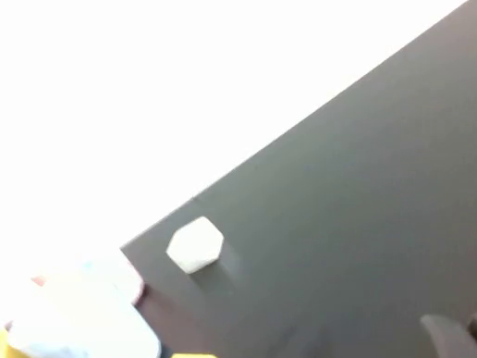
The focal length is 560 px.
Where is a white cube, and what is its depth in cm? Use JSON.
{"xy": [195, 244], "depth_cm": 42.9}
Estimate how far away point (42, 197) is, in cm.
60.4
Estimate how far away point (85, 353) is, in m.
0.34
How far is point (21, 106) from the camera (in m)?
0.55
